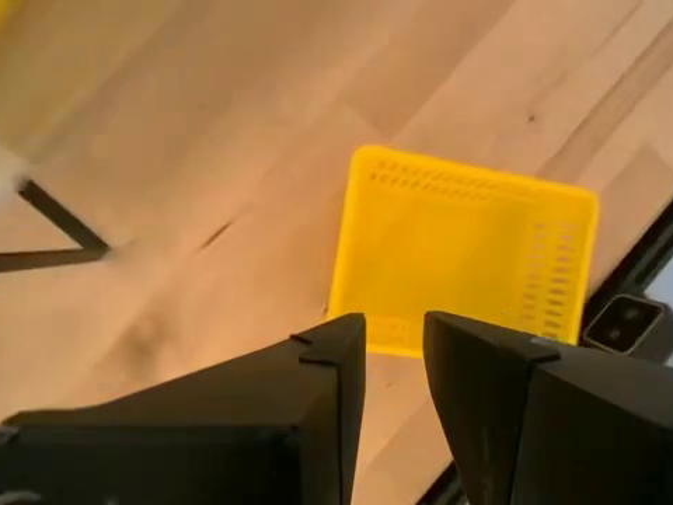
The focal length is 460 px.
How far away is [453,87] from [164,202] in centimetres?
21.7

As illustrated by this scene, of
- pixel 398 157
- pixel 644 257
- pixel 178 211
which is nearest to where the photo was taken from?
pixel 398 157

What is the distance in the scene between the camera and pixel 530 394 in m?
0.062

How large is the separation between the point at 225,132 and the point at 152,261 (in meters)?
0.099

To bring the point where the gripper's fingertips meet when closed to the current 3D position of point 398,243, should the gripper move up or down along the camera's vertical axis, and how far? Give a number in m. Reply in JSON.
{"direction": "up", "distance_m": 0.027}

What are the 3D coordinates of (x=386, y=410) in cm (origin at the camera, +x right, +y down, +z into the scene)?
(3.7, 11.8, 33.6)

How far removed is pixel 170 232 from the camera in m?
0.306

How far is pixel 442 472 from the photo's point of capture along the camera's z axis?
0.346 meters

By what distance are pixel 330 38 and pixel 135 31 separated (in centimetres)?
12.6

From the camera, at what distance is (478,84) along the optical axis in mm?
327

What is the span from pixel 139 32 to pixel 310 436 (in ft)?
1.077

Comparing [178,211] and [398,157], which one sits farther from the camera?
[178,211]

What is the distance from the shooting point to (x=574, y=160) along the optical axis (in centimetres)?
34.1

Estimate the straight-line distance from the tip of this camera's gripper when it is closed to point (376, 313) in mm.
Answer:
215

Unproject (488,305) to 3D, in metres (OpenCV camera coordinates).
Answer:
(0.113, 0.039, 0.334)

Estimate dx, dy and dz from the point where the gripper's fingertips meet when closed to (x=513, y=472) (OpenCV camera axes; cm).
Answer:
(1.0, 0.7, -5.3)

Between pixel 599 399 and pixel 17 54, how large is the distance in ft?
1.178

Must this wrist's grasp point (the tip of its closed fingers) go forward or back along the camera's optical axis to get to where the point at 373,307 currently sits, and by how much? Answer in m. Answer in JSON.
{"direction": "forward", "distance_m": 0.213}

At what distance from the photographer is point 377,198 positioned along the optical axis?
31.7 centimetres

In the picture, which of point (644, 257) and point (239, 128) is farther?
point (644, 257)

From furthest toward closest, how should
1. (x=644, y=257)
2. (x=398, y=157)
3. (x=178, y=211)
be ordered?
1. (x=644, y=257)
2. (x=178, y=211)
3. (x=398, y=157)

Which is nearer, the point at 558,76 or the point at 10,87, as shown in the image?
the point at 10,87

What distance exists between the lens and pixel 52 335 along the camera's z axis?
30.1 cm

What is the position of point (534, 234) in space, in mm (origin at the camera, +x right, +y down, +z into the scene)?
(144, -13, 324)

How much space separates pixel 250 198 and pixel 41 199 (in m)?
0.132

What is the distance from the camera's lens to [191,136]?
0.303 metres

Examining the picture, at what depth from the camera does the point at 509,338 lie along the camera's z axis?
0.247 ft
